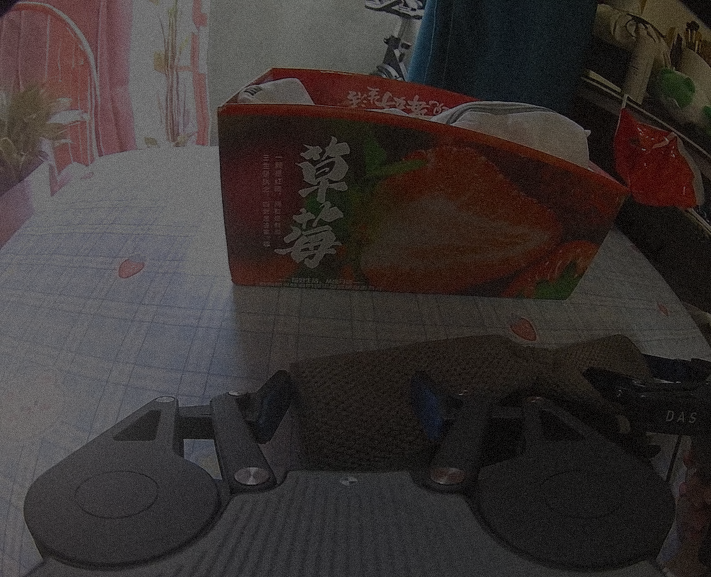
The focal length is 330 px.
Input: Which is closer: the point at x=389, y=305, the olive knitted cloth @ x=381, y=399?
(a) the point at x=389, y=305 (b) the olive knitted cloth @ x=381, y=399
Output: b
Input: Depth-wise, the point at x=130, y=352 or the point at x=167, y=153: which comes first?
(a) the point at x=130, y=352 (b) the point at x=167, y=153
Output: a
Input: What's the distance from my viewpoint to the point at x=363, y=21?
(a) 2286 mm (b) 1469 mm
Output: b
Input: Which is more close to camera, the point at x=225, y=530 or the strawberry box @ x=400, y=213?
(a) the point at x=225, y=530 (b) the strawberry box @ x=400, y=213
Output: a
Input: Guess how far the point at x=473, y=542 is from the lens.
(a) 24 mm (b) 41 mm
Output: b
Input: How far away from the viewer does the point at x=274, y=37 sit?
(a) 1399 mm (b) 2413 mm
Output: a
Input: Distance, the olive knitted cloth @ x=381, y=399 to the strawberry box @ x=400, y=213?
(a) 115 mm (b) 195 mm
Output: a
